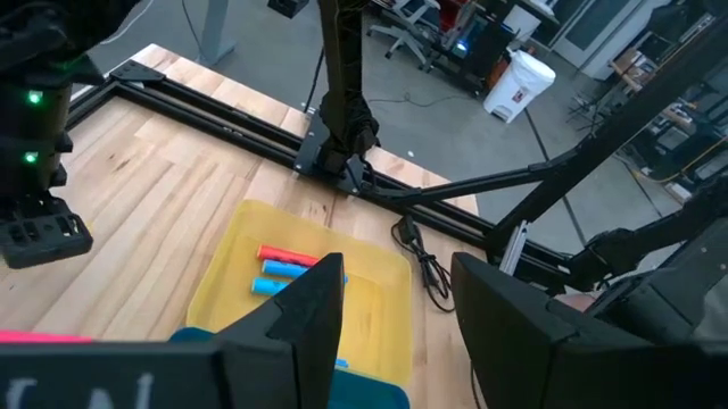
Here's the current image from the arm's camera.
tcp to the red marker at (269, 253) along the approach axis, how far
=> 353 mm
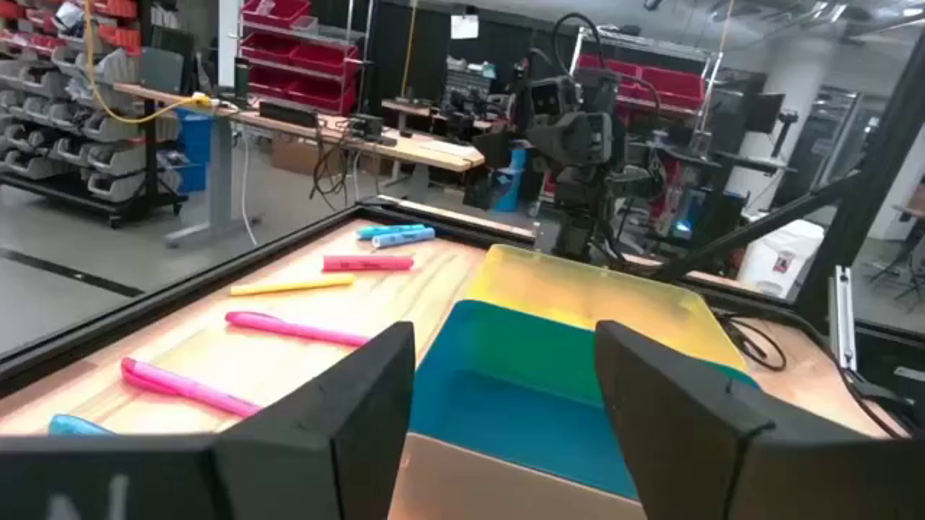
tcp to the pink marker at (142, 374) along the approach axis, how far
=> 190 mm
